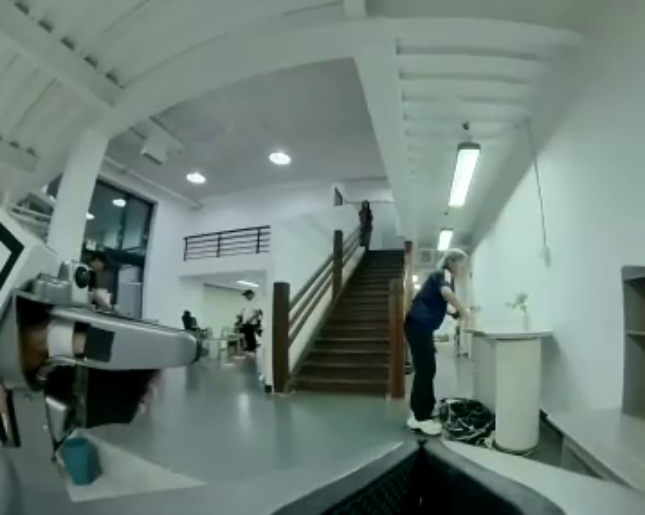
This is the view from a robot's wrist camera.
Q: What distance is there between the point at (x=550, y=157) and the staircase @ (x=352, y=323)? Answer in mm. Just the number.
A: 3003
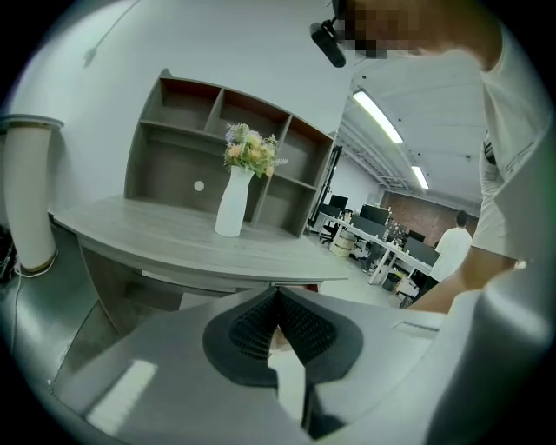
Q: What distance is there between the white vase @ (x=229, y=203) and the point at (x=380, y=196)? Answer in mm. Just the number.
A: 5503
